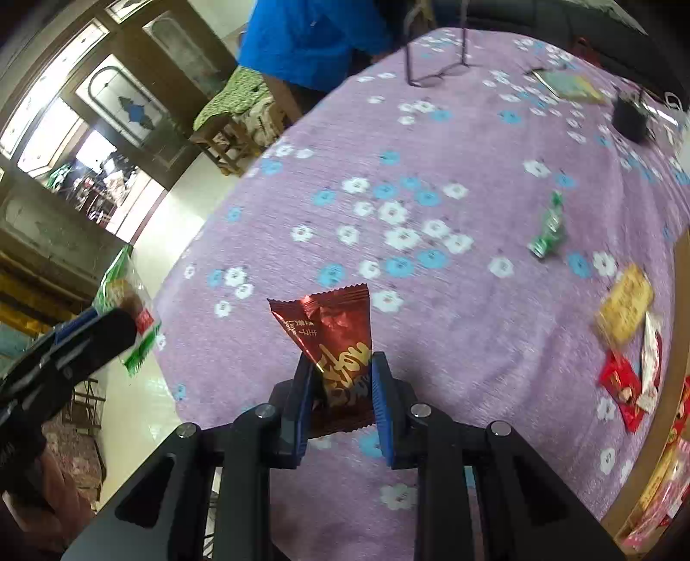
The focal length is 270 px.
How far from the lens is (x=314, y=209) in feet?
0.851

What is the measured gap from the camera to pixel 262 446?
65 mm

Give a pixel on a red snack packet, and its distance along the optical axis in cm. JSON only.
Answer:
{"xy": [334, 341], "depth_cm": 11.4}

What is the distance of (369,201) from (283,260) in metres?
0.099

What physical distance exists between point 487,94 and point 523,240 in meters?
0.238

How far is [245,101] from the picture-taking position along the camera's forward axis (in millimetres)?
1371

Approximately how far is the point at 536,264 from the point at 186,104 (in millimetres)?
3366

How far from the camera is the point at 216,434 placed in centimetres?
6.9

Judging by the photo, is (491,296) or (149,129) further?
(149,129)

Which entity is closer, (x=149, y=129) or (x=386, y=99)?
(x=386, y=99)

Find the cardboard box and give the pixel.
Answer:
(682, 276)

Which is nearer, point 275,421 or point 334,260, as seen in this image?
point 275,421

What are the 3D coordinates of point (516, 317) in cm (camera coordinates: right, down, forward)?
(12.3, 2.0, 15.9)

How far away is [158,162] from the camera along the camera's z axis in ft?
7.072

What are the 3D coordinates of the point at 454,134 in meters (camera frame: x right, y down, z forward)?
(0.122, -0.170, 0.236)

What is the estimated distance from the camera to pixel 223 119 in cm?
142.3

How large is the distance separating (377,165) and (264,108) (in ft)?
4.999

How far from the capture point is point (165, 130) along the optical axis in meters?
2.030

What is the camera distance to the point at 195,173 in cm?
221.7
